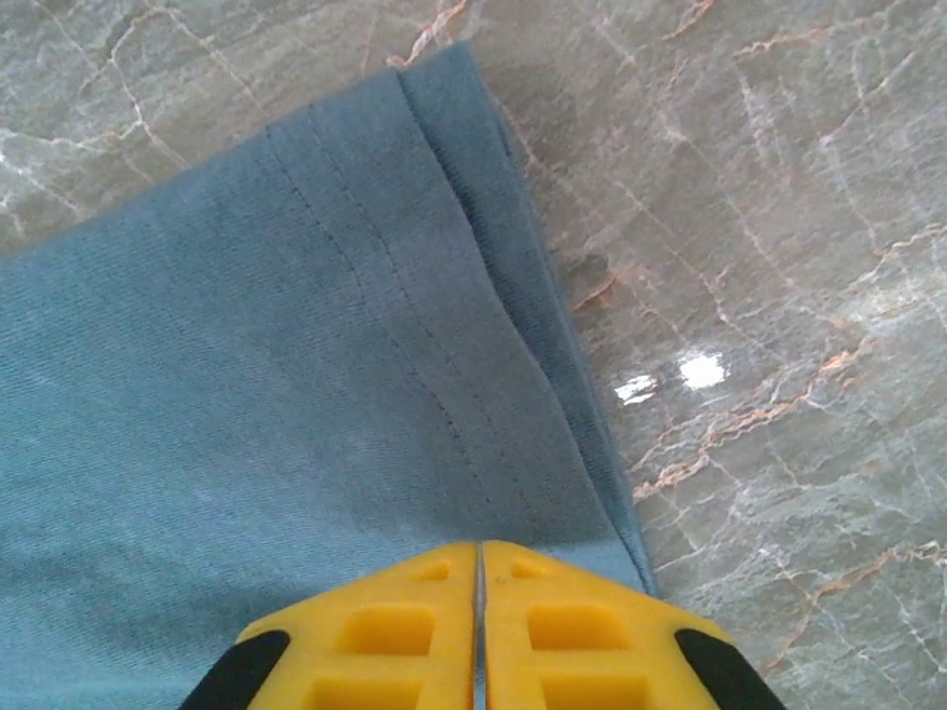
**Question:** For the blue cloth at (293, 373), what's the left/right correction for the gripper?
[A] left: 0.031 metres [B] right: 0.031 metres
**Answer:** A

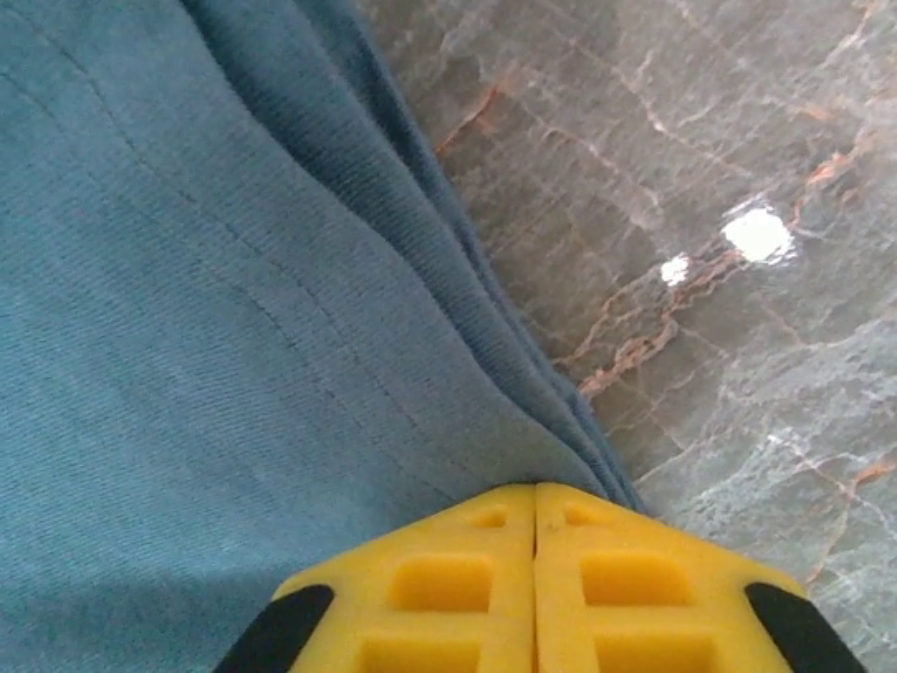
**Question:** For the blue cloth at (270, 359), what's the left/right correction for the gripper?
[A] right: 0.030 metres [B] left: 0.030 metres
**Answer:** B

